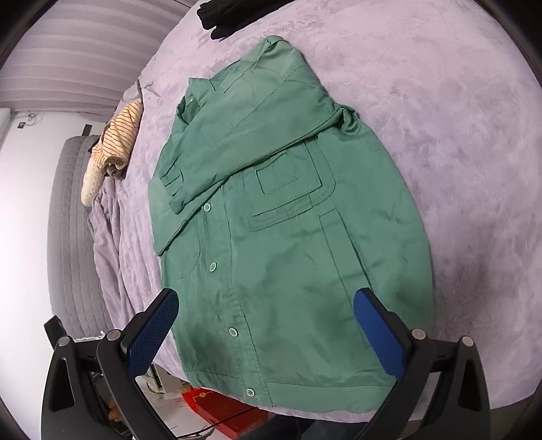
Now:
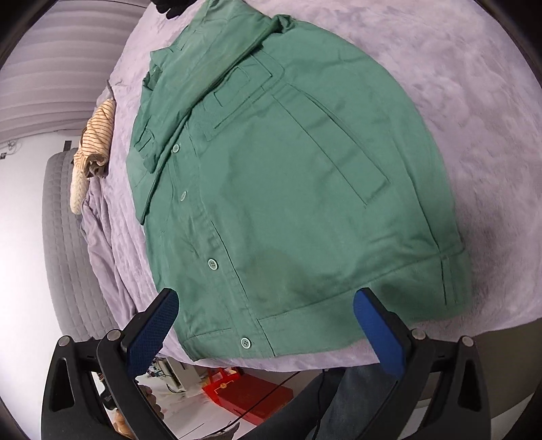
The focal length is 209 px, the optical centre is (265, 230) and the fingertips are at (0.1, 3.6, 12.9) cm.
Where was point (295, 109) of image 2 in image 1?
[337, 251]
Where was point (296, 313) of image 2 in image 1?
[297, 387]
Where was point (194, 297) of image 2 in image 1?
[209, 346]
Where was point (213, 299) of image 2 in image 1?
[227, 355]
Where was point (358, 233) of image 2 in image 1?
[355, 363]
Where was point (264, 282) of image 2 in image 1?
[276, 360]
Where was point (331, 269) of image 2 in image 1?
[330, 374]
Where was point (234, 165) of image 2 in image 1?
[270, 272]
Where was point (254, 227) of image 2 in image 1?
[278, 325]
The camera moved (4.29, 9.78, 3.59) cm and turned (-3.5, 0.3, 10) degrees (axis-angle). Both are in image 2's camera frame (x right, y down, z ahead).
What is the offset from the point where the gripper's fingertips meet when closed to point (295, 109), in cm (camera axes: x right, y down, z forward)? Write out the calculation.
In image 1: (337, 251)
Lens distortion: too large to triangulate
Depth ≈ 15.3 cm
Right of the camera ≈ 2.5 cm
Down from the camera ≈ -10.2 cm
From the fingertips = (right, down, depth) - fingertips = (2.5, -10.2, 15.3) - (0.1, 3.6, 12.9) = (2.4, -13.8, 2.4) cm
Between the fingers? no
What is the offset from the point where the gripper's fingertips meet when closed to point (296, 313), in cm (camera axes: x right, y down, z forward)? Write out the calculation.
In image 1: (297, 387)
Lens distortion: too large to triangulate
Depth ≈ 18.2 cm
Right of the camera ≈ 2.9 cm
Down from the camera ≈ 7.7 cm
From the fingertips = (right, down, depth) - fingertips = (2.9, 7.7, 18.2) - (0.1, 3.6, 12.9) = (2.8, 4.1, 5.3) cm
Between the fingers? no
